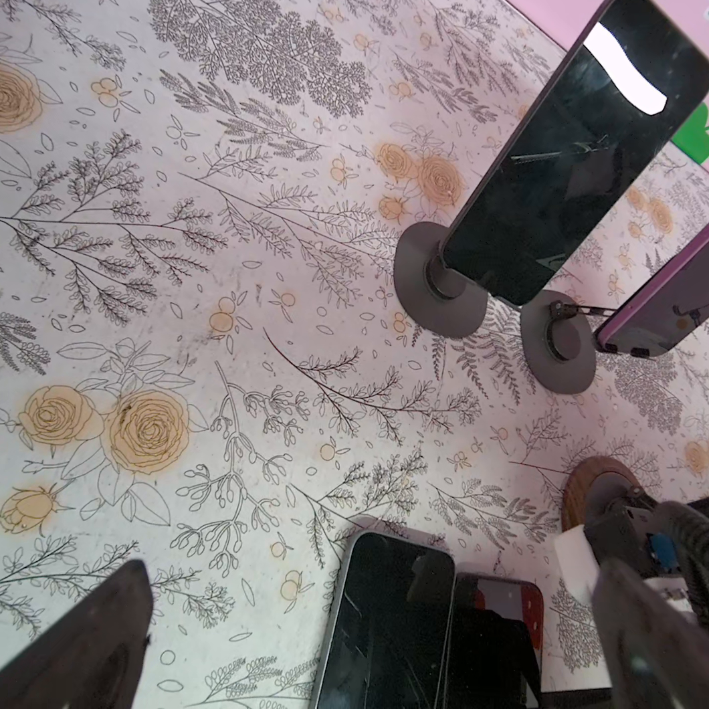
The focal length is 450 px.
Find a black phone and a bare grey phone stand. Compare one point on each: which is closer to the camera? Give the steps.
Black phone: at (390, 610), depth ≈ 25.3 cm
Bare grey phone stand: at (444, 300), depth ≈ 33.1 cm
Compare the depths: 25.3 < 33.1
Answer: black phone
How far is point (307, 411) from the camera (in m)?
0.268
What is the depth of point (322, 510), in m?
0.258
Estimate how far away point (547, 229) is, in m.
0.258
